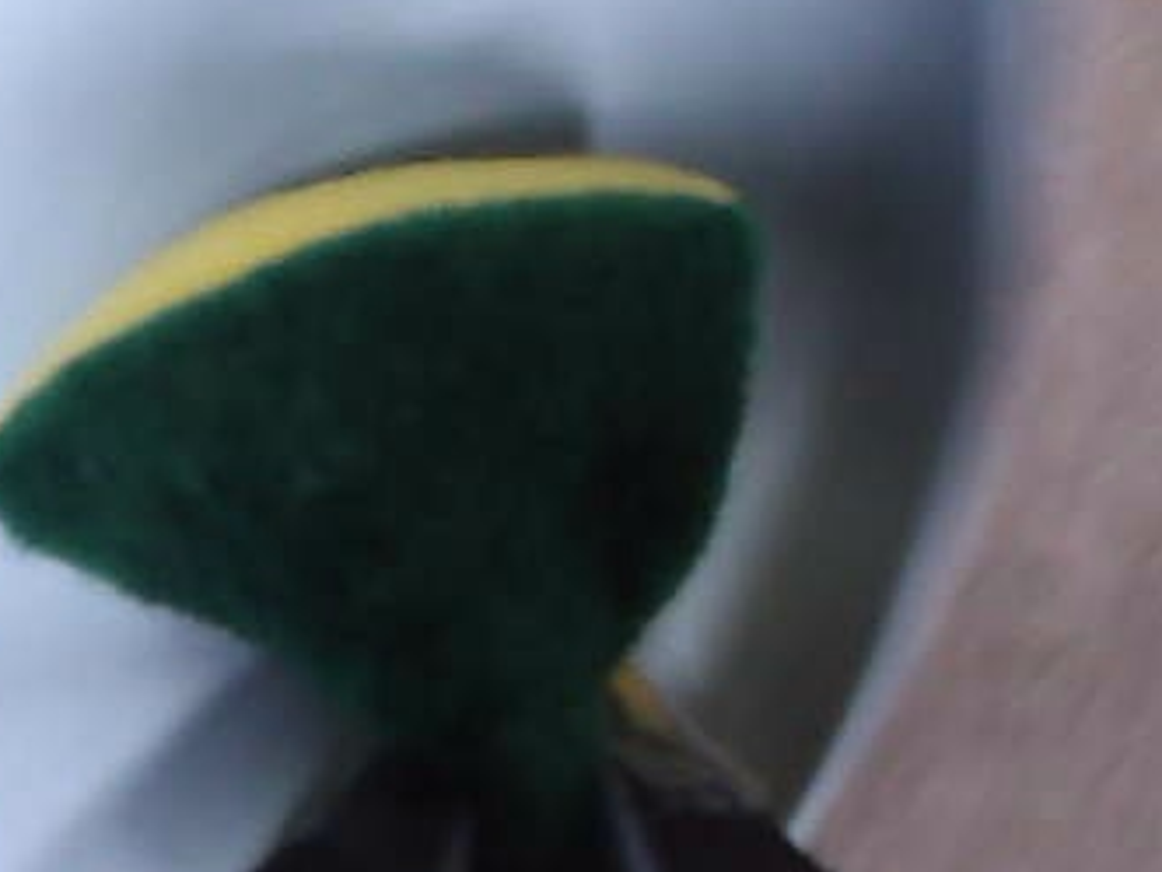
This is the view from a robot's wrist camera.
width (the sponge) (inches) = 2.4
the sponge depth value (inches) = 5.3
